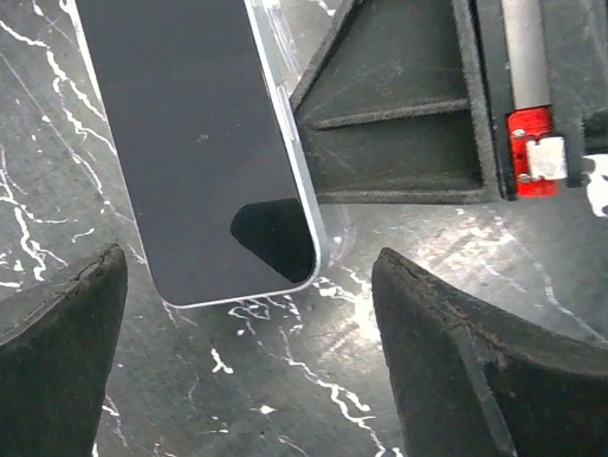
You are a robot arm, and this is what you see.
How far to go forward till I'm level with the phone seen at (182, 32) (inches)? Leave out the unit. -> 2.3
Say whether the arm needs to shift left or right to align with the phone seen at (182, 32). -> left
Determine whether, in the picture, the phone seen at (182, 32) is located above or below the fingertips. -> above
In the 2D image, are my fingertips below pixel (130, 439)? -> no
